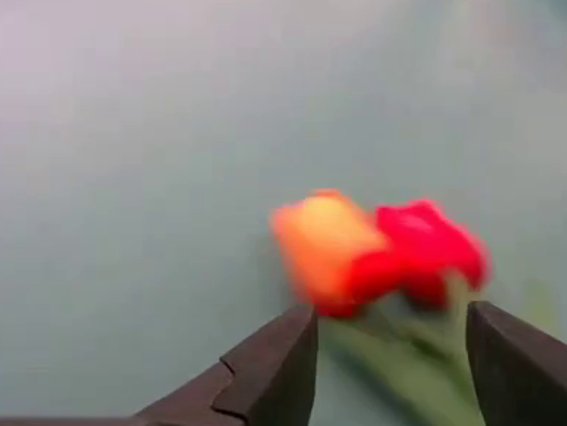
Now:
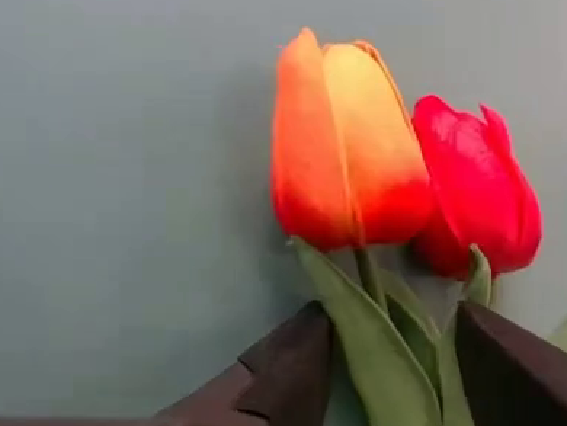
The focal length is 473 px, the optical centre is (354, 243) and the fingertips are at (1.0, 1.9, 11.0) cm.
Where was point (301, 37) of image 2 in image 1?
[286, 206]
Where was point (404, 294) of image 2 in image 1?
[416, 326]
